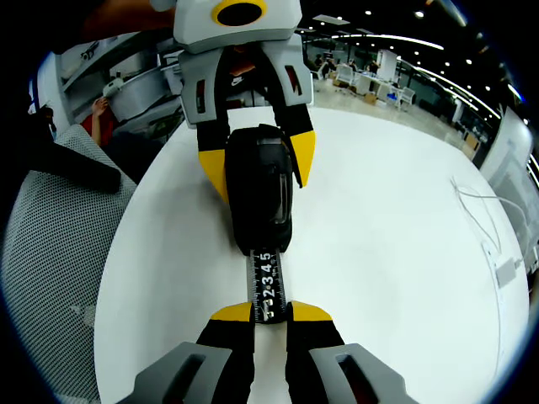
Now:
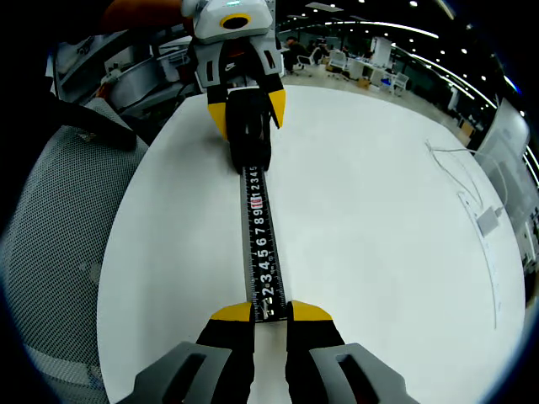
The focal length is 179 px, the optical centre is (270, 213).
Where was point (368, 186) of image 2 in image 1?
[401, 269]
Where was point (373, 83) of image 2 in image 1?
[380, 98]
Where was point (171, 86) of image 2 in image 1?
[176, 99]
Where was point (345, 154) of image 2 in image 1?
[377, 221]
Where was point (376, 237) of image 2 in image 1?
[400, 336]
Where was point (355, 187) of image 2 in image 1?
[388, 273]
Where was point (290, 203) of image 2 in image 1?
hidden
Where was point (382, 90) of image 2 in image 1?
[389, 105]
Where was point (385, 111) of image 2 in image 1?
[409, 144]
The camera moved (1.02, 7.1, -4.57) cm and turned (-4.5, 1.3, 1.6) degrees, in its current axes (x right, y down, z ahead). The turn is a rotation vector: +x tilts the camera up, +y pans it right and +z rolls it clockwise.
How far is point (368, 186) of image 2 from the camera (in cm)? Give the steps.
Match in image 1: (401, 269)
Lens distortion: too large to triangulate
Depth ~ 18.4 cm
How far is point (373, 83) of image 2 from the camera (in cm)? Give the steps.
Match in image 1: (380, 98)
Lens distortion: too large to triangulate
Depth ~ 280.3 cm
